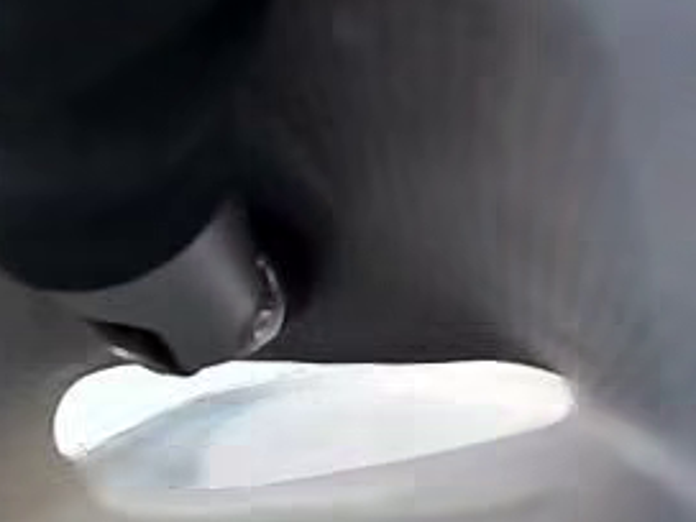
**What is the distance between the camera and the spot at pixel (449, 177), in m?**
That's 0.092 m.

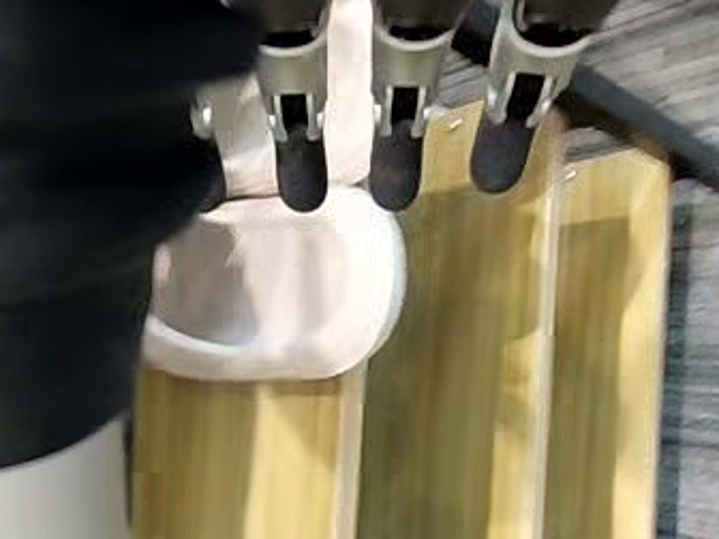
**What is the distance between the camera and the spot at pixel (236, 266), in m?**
That's 0.379 m.

